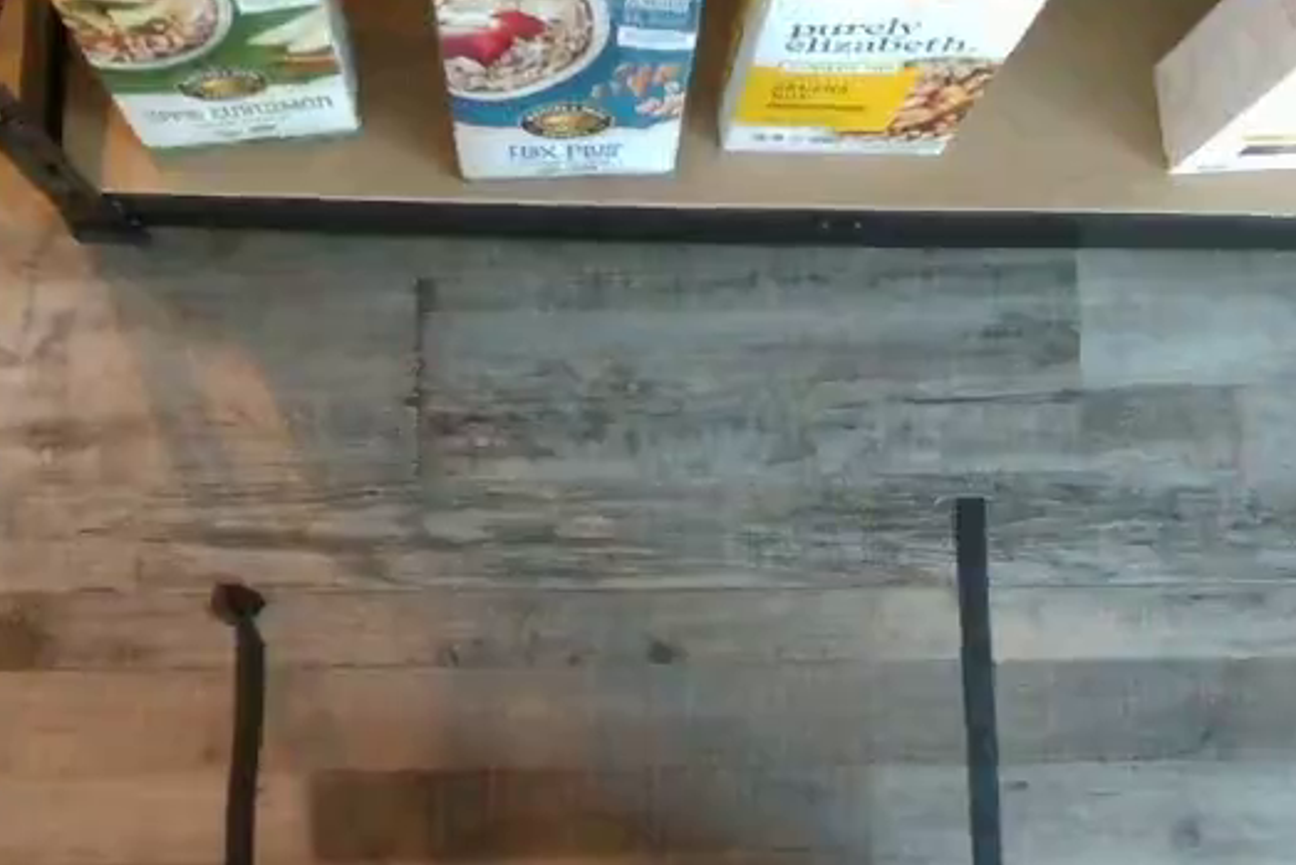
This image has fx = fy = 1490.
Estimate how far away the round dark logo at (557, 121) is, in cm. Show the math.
Actual size ≈ 4.9 cm
Edge pixels: (521, 121), (613, 121)
Size in pixels = 613 - 521 = 92 px
Distance = focal length * actual size / size in pixels = 1490 * 4.9 / 92 = 79.4 cm
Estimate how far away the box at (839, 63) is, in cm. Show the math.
Actual size ≈ 13.4 cm
Edge pixels: (734, 63), (1002, 63)
Size in pixels = 1002 - 734 = 268 px
Distance = focal length * actual size / size in pixels = 1490 * 13.4 / 268 = 74.5 cm
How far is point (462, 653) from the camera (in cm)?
94.1
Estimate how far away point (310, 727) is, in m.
0.94
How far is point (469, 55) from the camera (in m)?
0.73
